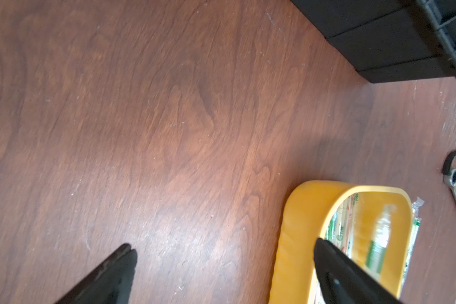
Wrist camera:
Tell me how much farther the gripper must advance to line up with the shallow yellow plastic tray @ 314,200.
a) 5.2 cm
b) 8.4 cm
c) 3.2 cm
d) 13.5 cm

b

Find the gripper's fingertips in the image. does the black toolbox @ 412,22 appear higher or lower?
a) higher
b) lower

a

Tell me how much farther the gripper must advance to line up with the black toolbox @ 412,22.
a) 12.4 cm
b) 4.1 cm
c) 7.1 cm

a

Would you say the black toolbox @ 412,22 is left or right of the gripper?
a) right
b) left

a

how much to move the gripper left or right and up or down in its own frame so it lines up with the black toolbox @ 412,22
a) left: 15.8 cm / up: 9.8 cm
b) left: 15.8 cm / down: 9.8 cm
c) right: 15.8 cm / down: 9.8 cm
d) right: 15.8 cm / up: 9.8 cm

d

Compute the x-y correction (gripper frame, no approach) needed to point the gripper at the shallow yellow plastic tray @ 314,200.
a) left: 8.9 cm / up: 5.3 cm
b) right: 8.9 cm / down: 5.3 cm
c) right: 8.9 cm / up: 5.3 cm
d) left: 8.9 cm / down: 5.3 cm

b

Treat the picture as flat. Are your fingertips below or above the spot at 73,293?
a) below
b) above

b

